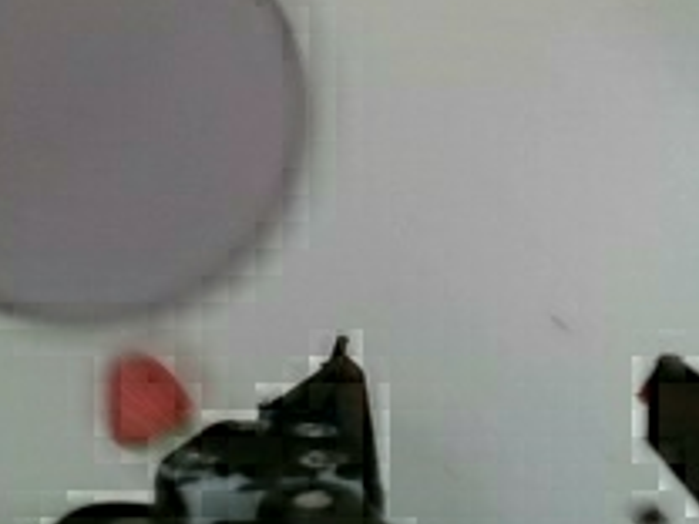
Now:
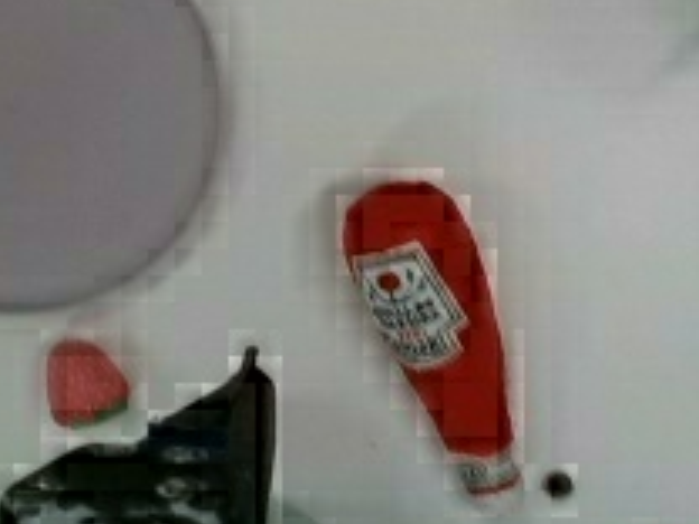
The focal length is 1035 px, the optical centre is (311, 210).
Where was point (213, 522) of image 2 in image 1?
on the gripper
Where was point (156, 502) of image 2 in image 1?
on the gripper
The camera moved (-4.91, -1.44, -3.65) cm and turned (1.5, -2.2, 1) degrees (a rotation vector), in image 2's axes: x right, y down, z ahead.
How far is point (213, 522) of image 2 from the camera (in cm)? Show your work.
In image 1: it moves with the camera, so can't triangulate
Depth ≈ 10.9 cm
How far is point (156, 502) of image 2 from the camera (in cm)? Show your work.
In image 1: it moves with the camera, so can't triangulate
Depth ≈ 11.1 cm
